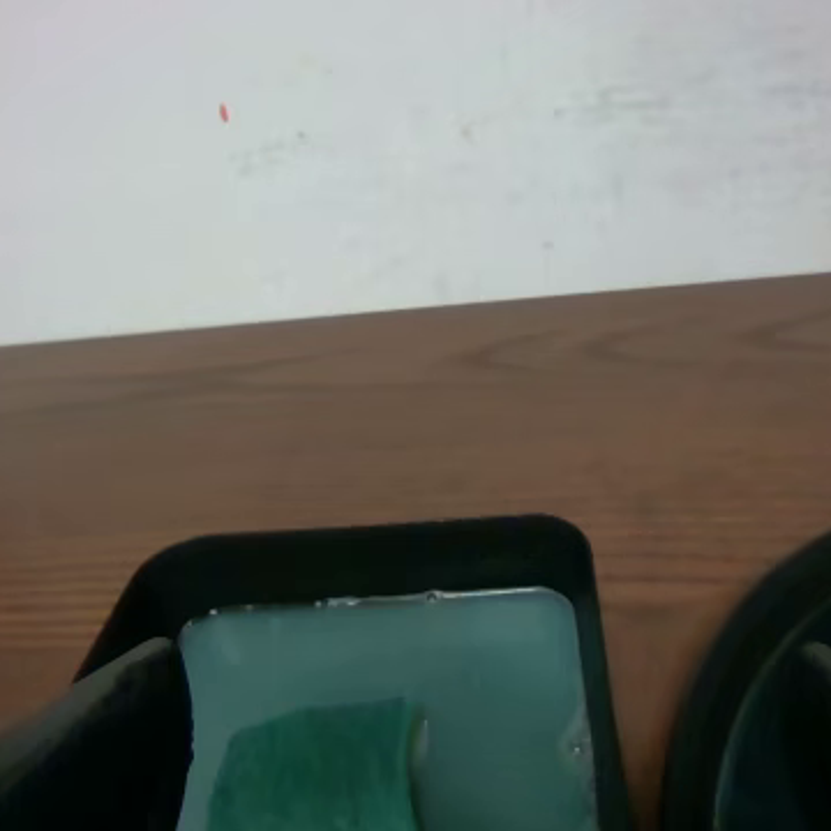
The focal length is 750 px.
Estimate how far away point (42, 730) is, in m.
0.07
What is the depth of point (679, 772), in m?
0.24
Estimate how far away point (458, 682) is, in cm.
29.0
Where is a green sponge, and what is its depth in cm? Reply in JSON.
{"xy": [312, 772], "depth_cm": 23.7}
